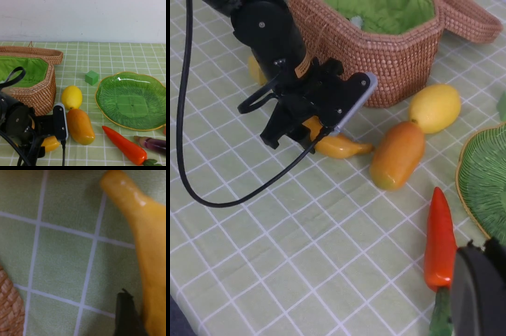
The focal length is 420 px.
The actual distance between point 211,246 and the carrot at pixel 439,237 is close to 27 centimetres.
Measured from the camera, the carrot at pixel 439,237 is 51 centimetres away.
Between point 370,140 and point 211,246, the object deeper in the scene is point 370,140.
